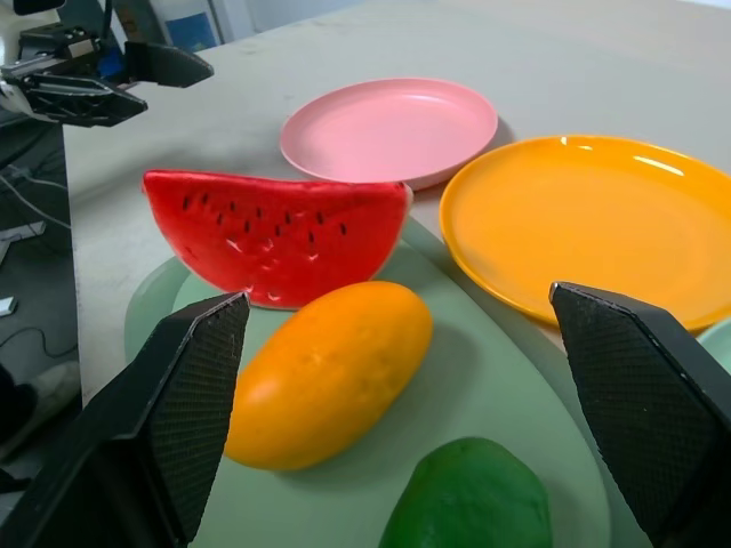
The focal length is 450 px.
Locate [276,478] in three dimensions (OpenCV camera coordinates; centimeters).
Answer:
(-3.7, 9.1, 19.9)

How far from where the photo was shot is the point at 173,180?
0.222 metres

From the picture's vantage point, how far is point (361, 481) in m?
0.194

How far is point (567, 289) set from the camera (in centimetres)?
9.5

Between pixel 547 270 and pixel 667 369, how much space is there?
0.211 meters

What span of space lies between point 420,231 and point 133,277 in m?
0.205

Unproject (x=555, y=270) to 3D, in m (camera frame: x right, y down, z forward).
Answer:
(0.115, -0.002, 0.264)

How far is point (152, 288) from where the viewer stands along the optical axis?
0.998 ft

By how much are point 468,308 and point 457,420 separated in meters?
0.068

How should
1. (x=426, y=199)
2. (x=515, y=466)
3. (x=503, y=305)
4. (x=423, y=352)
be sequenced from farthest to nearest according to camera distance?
1. (x=426, y=199)
2. (x=503, y=305)
3. (x=423, y=352)
4. (x=515, y=466)

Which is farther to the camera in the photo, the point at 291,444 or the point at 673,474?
the point at 291,444

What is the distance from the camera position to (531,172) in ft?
1.092

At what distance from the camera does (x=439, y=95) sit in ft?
1.451

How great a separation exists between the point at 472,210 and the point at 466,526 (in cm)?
21.8

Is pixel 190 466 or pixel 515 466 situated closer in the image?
pixel 190 466

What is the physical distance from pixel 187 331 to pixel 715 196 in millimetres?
335

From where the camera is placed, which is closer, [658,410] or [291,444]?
[658,410]

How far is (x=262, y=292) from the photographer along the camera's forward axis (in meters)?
0.262

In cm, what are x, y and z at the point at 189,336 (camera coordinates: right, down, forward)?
(-2.7, 1.0, 7.1)

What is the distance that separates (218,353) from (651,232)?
0.286 m

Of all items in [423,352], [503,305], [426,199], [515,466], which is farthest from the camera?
[426,199]

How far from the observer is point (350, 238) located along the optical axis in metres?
0.230

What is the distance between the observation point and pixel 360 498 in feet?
0.620
